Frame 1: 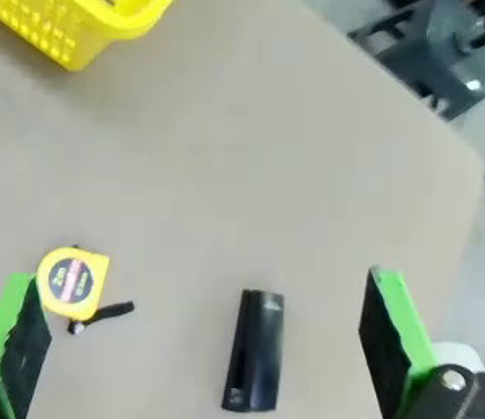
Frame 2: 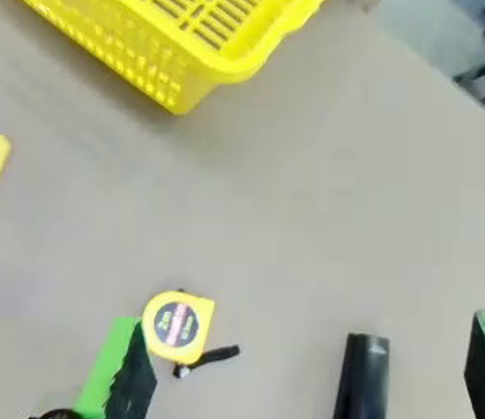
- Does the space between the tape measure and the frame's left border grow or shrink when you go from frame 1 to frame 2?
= grow
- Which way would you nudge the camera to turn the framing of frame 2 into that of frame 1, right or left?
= right
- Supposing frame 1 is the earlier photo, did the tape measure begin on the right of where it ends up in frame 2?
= no
